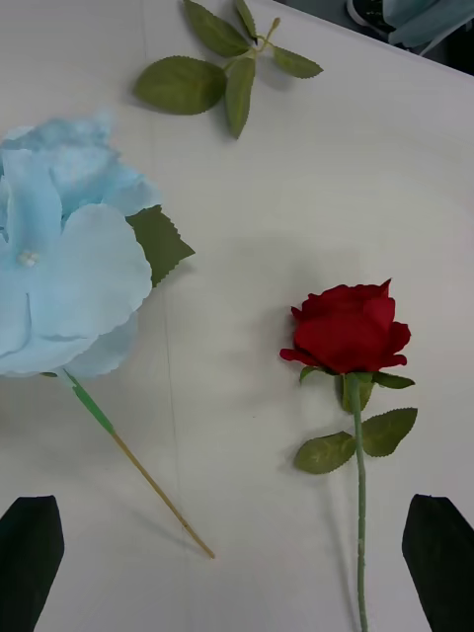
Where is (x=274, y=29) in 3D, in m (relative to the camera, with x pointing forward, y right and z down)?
(0.306, 0.031, -0.230)

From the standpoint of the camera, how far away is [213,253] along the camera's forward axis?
283 mm

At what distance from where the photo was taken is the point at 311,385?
313 mm

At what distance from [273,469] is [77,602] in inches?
5.84

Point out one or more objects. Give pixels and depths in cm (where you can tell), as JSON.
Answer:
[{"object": "red rose", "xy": [346, 330], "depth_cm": 25.9}, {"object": "blue hydrangea", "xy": [59, 285]}]

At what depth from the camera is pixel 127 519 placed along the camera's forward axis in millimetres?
242

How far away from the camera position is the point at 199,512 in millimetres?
264

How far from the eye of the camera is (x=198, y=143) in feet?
0.935

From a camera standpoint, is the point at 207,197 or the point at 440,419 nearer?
the point at 207,197

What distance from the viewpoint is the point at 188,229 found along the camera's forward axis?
0.905ft

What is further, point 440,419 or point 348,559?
point 440,419

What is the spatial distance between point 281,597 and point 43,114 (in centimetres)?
37.4

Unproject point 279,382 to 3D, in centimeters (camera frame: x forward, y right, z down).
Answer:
(30.0, 3.5, 5.2)

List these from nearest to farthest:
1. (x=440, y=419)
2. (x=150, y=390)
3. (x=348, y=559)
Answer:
(x=150, y=390), (x=348, y=559), (x=440, y=419)

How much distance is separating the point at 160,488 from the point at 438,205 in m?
0.381

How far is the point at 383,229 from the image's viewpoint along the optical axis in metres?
0.365

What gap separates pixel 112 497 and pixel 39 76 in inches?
10.51

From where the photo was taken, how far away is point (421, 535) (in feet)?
0.309
